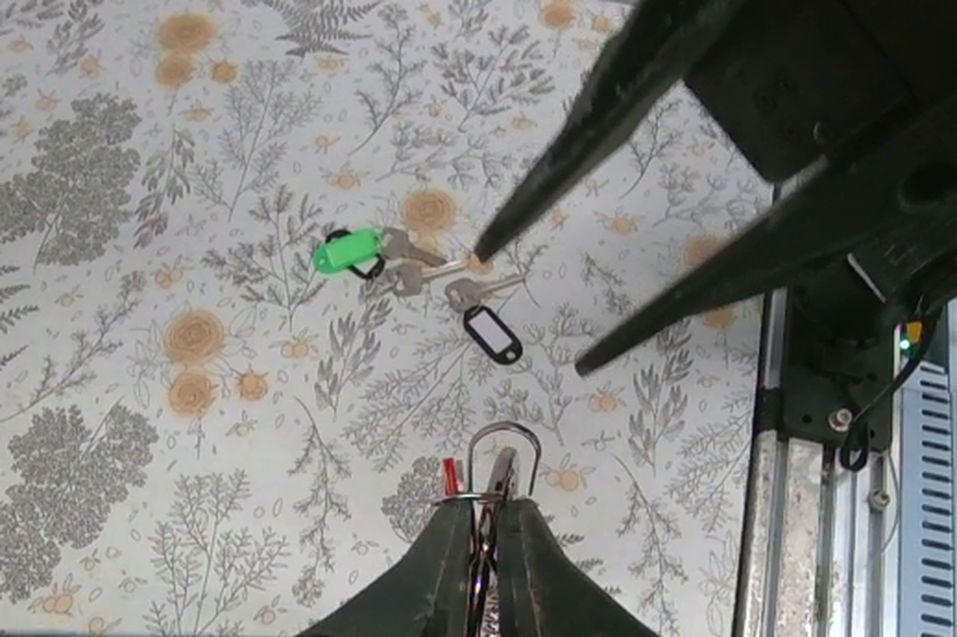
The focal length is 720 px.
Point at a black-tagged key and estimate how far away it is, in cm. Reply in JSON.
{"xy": [494, 331], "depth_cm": 47.4}
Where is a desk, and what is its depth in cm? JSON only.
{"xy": [89, 248], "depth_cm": 49.3}
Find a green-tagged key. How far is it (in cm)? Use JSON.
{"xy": [348, 252], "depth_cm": 49.0}
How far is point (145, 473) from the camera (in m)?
0.43
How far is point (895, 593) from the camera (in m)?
0.42
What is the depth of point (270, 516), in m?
0.43
